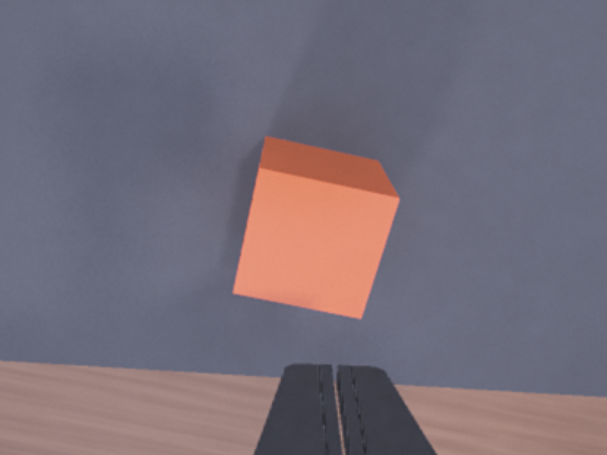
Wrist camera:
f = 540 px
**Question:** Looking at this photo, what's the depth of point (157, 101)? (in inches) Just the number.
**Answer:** 5.9

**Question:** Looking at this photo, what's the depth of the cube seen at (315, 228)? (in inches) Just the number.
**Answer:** 5.1

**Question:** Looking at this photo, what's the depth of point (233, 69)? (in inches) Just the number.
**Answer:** 5.8

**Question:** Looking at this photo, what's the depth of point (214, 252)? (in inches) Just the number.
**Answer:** 6.6

